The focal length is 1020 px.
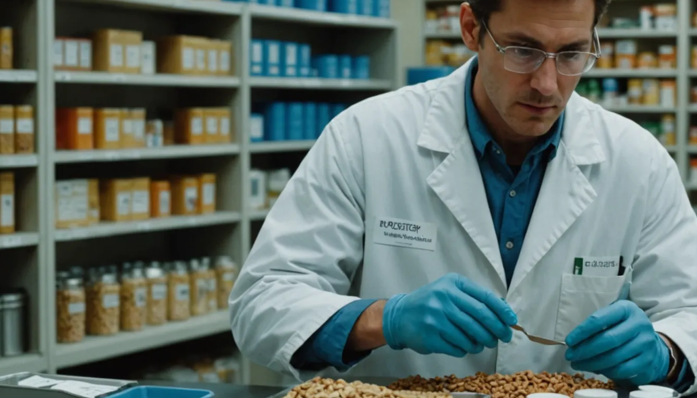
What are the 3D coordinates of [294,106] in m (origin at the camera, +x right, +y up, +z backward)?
(-0.30, 0.53, -5.78)

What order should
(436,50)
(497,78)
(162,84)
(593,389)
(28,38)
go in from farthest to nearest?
(436,50), (162,84), (28,38), (497,78), (593,389)

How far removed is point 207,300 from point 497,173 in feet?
11.0

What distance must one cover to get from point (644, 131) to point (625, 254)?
294 millimetres

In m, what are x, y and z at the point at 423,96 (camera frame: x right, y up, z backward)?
(0.16, 0.22, -2.17)

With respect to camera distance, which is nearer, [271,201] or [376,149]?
[376,149]

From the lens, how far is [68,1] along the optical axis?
4.87 m

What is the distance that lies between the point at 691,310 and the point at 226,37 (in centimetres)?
385

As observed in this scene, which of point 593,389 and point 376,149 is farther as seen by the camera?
point 376,149

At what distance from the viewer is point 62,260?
498 centimetres

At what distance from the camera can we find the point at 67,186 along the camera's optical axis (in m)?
4.43

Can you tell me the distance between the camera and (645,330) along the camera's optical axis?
1.66m

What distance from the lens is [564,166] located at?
204 cm

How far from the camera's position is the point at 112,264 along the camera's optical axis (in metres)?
5.11

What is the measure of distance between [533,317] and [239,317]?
57 cm

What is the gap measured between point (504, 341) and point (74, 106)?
385 centimetres

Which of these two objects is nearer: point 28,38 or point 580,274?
point 580,274

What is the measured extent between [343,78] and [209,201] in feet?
4.56

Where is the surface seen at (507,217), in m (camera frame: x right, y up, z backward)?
(0.31, -0.04, -2.00)

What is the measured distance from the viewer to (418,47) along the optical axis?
31.5 ft

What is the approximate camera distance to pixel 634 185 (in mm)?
2047

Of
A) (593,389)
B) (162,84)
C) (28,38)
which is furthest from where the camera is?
(162,84)

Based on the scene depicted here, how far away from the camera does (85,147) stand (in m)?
4.51
